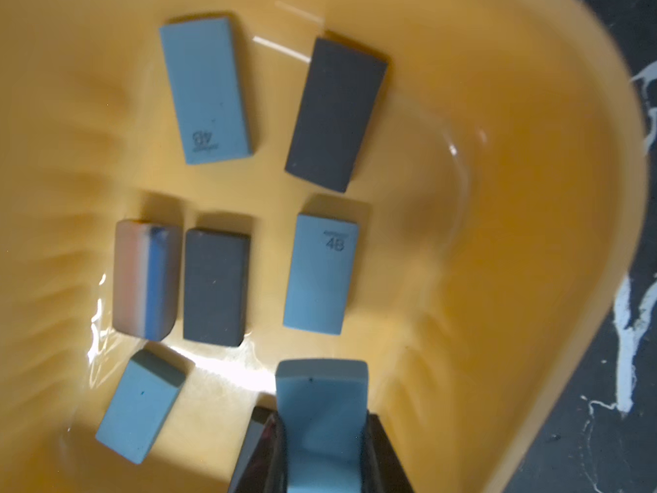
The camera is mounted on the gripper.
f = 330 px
Prompt: Less than 20 cm from the camera: is that where the storage box at (x=533, y=201) is? (Y/N)
Response: Y

Prompt: Less than 20 cm from the camera: is that where the eraser at (x=321, y=434) is? (Y/N)
Response: Y

Prompt: Less than 6 cm from the camera: is that where the point at (x=438, y=178) is? (Y/N)
Response: N

Prompt: Less than 20 cm from the camera: is that where the point at (x=315, y=51) is? (Y/N)
Response: Y

Prompt: Less than 3 cm from the camera: is that where the point at (x=619, y=130) is? (Y/N)
Response: N

Prompt: Less than 7 cm from the camera: is that where the point at (x=479, y=403) is? (Y/N)
Response: N

Prompt: What's the distance from my viewpoint to the point at (x=360, y=443), in centimeters?
Response: 8.1 cm

